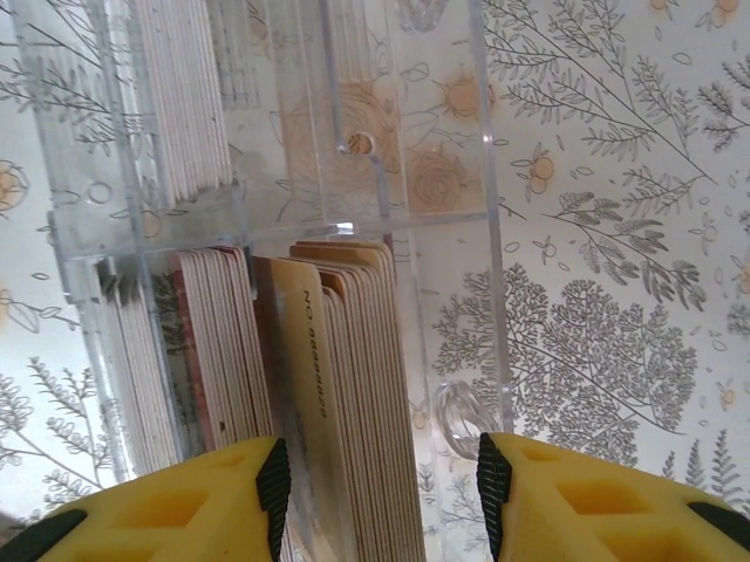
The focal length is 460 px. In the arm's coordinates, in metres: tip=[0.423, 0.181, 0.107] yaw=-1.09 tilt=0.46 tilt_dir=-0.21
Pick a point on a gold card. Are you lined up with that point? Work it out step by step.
Gold card: pixel (299, 386)
Spot straight below the gripper: (381, 451)
Gap right in the picture ≈ -0.015 m
Gap up in the picture ≈ 0.011 m
Picture right, in the arm's axes = (cos(yaw), sin(yaw)) = (cos(-1.09), sin(-1.09)) = (0.462, -0.887)
Picture up, in the arm's axes = (-sin(yaw), cos(yaw)) = (0.887, 0.462)
Move = gap right · picture right + gap up · picture up = -0.015 · (0.462, -0.887) + 0.011 · (0.887, 0.462) = (0.003, 0.018) m
New position = tip + move = (0.423, 0.181) + (0.003, 0.018) = (0.426, 0.199) m
Length of the move = √(0.003² + 0.018²) = 0.018 m
Lined up (within 0.02 m)? 0.018 < 0.02, so yes
